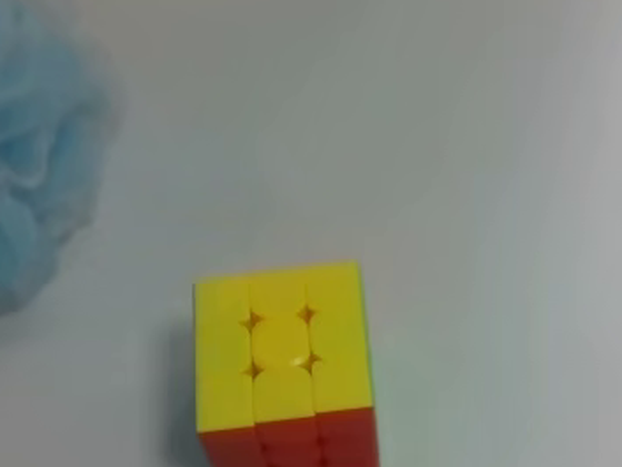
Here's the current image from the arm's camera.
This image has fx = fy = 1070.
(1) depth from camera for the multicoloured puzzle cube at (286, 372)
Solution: 25.0 cm
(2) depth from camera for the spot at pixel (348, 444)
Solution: 25.8 cm
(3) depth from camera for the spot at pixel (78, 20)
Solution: 37.1 cm
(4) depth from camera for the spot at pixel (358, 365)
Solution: 24.8 cm
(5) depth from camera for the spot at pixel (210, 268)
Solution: 31.7 cm
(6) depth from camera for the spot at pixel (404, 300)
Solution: 30.2 cm
